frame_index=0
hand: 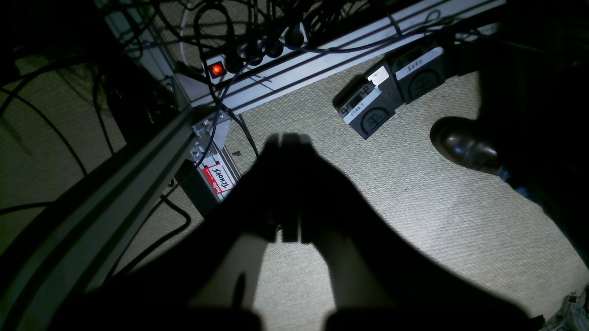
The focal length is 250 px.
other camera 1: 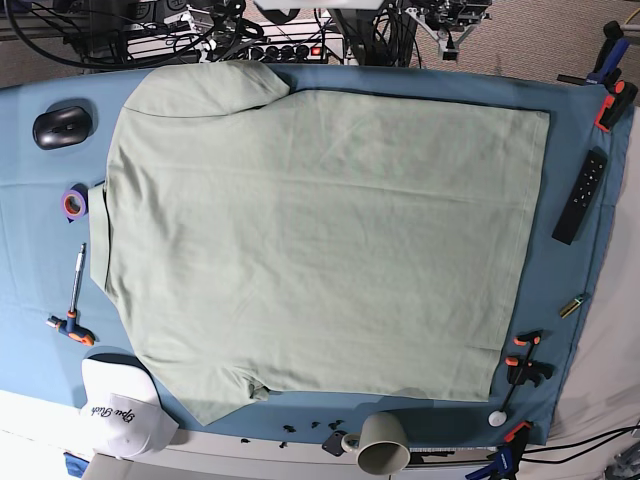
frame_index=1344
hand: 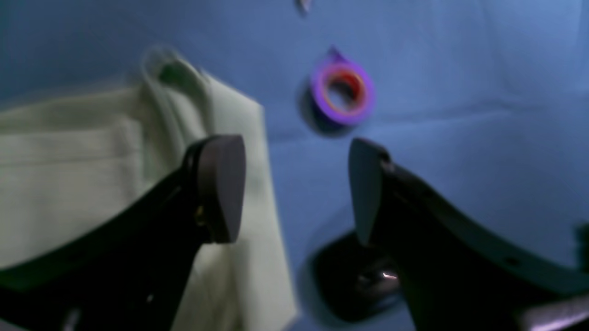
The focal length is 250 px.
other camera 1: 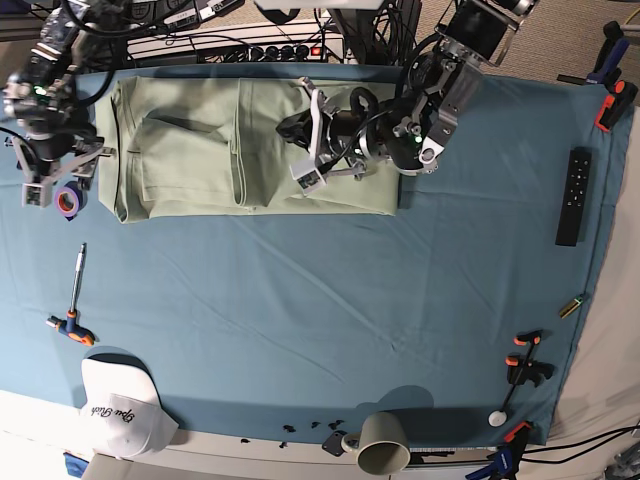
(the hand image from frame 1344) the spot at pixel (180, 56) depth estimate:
19 centimetres
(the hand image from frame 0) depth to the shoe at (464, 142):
53 centimetres
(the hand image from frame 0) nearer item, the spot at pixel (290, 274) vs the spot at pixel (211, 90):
The spot at pixel (211, 90)
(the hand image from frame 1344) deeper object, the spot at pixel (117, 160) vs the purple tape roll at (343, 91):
The purple tape roll at (343, 91)
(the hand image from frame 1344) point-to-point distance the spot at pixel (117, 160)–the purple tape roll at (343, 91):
18 centimetres
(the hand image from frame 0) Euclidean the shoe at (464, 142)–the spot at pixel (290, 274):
58 centimetres
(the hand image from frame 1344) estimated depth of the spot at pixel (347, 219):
21 centimetres
